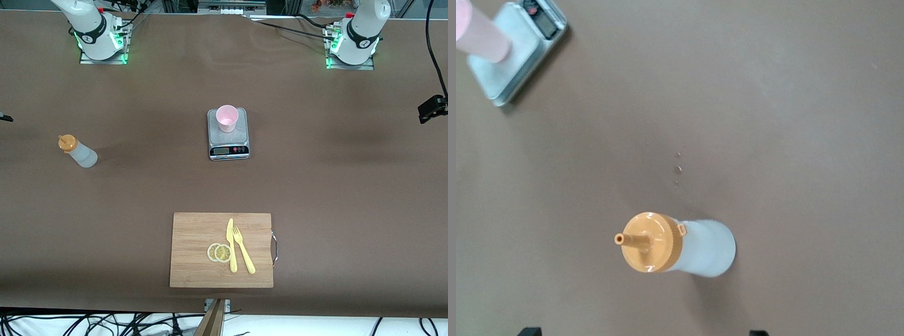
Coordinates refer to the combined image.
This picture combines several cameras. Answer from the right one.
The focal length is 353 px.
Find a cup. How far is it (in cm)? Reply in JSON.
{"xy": [469, 30], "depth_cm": 54.7}
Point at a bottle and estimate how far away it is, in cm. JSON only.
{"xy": [687, 245], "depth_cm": 31.7}
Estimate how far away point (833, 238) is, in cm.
38.4
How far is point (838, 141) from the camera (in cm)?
39.4
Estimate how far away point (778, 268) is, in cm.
40.5
